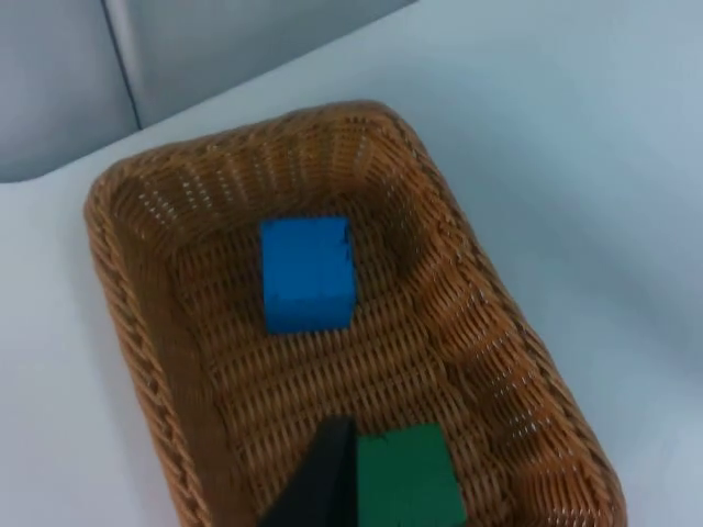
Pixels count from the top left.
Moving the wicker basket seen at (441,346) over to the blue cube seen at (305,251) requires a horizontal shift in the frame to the left.
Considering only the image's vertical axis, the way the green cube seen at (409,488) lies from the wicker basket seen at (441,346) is down.
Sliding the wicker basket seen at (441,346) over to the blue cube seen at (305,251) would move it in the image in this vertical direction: up.
